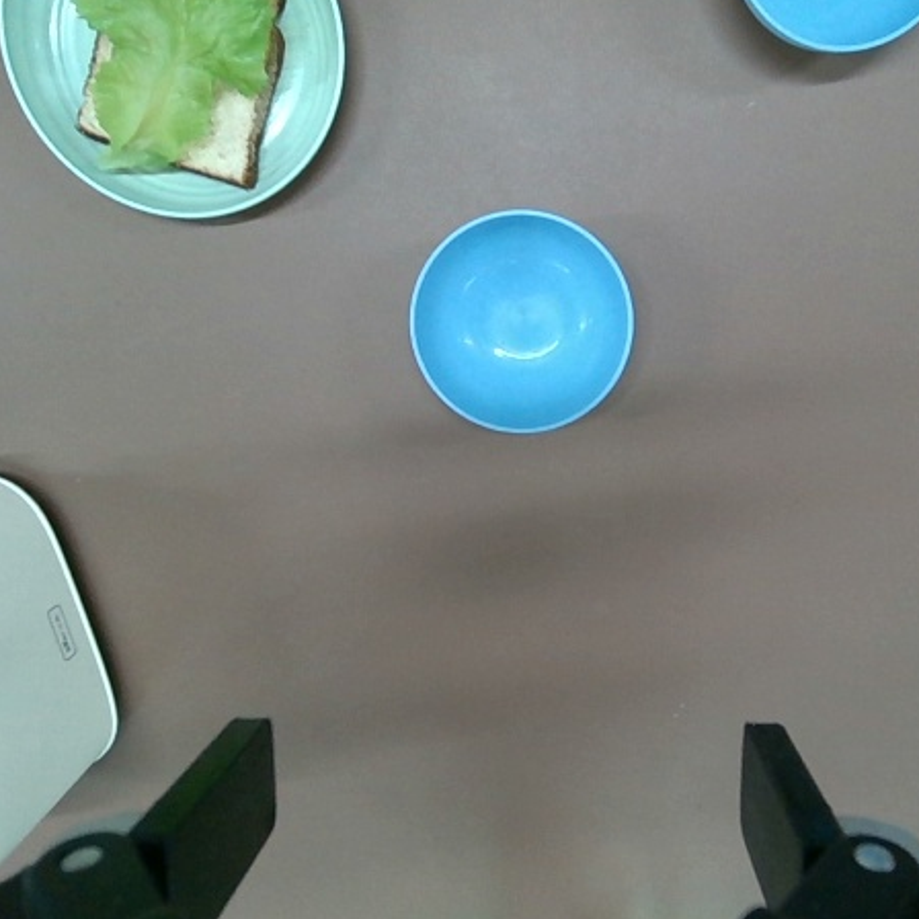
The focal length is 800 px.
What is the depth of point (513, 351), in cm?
51.8
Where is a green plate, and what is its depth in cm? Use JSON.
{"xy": [48, 42], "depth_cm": 47.4}
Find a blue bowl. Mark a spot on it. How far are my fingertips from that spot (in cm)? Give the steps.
Where the fingertips would meet: pixel (512, 740), depth: about 16.4 cm
Blue bowl: pixel (522, 306), depth: about 51.0 cm
Ahead = object depth - fingertip depth = 51.0 - 16.4 = 34.6 cm
Right of the fingertips: about -1.5 cm
Down from the fingertips: about -14.7 cm
Straight-line distance = sqrt(ahead^2 + right^2 + down^2) = sqrt(34.6^2 + (-1.5)^2 + (-14.7)^2) = 37.6 cm
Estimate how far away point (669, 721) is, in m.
0.60
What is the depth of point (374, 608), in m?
0.58
